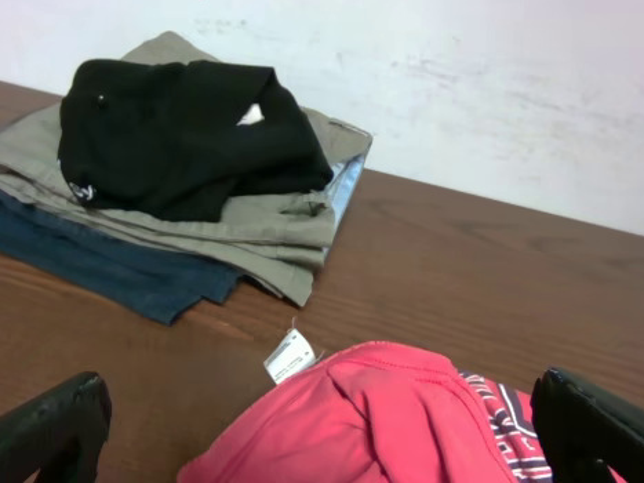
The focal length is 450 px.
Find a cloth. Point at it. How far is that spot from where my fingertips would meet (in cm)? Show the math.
Where the fingertips would meet: pixel (319, 394), depth ~ 9.5 cm
Cloth: pixel (159, 153), depth ~ 33.0 cm
Forward = object depth - fingertip depth = 33.0 - 9.5 = 23.5 cm
Right of the fingertips ~ -12.0 cm
Down from the fingertips ~ -9.4 cm
Total distance = sqrt(forward**2 + right**2 + down**2) = sqrt(23.5**2 + (-12.0)**2 + (-9.4)**2) = 28.0 cm
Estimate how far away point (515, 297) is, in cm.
43.6
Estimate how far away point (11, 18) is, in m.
0.542
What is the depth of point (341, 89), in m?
0.557
